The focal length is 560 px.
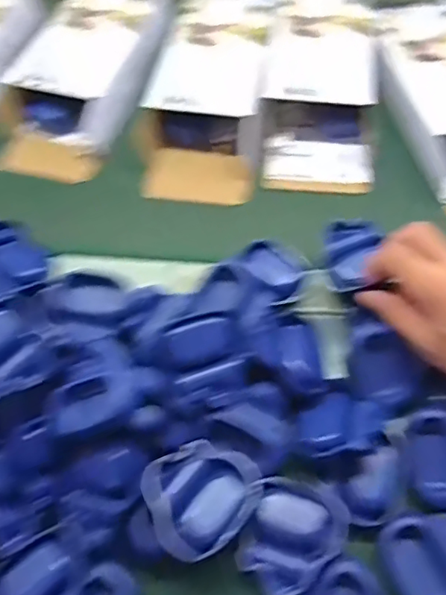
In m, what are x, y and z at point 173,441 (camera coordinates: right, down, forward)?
(-0.032, 0.093, 0.382)

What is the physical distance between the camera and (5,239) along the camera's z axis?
47.6 centimetres

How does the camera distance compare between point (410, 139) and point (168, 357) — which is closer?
point (168, 357)

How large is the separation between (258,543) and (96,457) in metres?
0.115

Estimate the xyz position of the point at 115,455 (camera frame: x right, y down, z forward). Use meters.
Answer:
(-0.067, 0.098, 0.369)

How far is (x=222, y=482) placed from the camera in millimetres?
374

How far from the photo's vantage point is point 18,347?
1.287 feet

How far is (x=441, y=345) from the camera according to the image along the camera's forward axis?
37.2 centimetres

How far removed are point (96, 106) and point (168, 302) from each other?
229 mm

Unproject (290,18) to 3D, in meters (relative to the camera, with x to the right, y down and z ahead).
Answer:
(0.071, -0.293, 0.561)

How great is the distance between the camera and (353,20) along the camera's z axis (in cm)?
55.6

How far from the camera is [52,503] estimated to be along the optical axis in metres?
0.379

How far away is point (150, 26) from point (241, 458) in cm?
43.2

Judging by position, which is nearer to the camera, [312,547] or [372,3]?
[312,547]

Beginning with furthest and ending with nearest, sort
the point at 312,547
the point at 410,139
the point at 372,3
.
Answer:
the point at 372,3
the point at 410,139
the point at 312,547

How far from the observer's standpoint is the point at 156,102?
51.2cm

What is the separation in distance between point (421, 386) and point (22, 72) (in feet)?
1.513

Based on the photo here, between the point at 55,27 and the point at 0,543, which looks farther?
the point at 55,27

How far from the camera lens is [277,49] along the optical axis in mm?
537

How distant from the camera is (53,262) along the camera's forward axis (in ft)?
1.530

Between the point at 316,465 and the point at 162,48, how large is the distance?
0.417 m

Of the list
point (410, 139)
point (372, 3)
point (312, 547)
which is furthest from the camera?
point (372, 3)

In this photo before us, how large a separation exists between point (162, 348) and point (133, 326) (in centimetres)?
3.3
